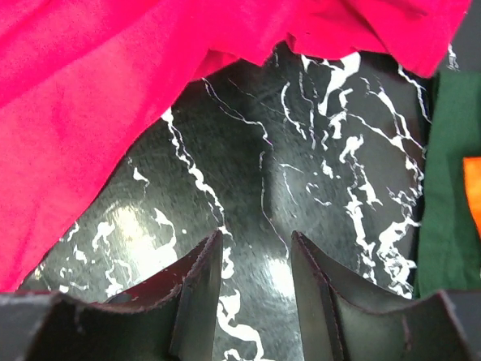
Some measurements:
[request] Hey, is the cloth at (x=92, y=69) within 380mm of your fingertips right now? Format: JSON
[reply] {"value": true}
